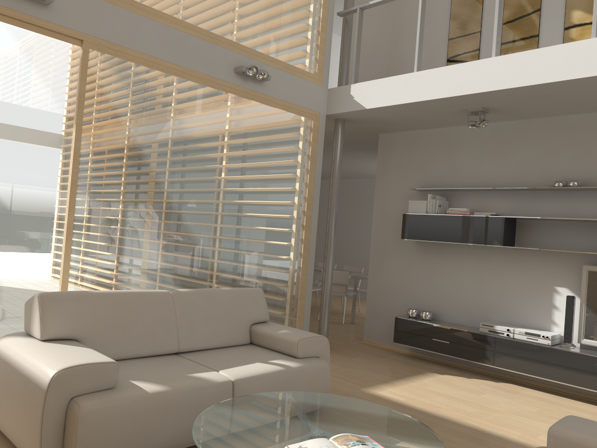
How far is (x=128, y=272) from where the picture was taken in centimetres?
427

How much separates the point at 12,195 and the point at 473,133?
459 centimetres

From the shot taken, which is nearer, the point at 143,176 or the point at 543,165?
the point at 143,176

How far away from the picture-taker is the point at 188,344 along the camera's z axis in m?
3.59

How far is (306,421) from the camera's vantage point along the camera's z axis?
2603 mm

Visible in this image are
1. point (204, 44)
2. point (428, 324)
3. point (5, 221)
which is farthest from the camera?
point (428, 324)

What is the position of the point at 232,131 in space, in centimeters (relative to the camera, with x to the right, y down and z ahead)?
(-63, -89, 497)

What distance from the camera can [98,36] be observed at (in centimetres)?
401

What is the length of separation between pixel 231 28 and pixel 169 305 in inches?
109

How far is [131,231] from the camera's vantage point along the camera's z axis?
427cm

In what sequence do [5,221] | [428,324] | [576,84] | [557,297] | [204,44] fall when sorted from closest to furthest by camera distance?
[5,221] < [576,84] < [204,44] < [557,297] < [428,324]

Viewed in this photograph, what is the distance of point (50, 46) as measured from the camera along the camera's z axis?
3786 millimetres

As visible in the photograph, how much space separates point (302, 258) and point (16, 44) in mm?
3343

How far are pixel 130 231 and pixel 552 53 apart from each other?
3.73m

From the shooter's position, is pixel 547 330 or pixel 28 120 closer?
pixel 28 120

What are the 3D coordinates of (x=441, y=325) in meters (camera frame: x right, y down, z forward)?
(1.55, 1.09, 5.58)

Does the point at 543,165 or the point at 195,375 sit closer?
the point at 195,375

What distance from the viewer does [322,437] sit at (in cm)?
241

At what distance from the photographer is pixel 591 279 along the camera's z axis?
4.78 metres

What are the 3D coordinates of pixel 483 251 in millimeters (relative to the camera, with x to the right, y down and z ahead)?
(2008, 295, 5625)

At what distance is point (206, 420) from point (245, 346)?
1430mm

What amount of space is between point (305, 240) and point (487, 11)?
3.28 metres

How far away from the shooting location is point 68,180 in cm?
391
